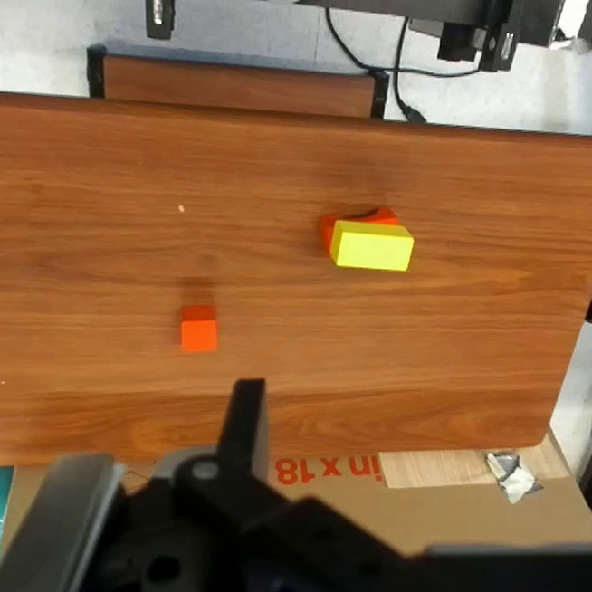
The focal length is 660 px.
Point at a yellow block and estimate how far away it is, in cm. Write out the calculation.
Pixel: (367, 245)
Endpoints: (331, 242), (412, 248)
Apparent size = √((412 − 331)² + (248 − 242)²) = 81 px
True size ≈ 6.7 cm
Distance from the camera = focal length × true size ÷ apparent size = 660 × 6.7 ÷ 81 = 54.6 cm
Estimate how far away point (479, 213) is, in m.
0.598
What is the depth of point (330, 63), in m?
1.206
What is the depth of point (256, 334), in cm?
61.9
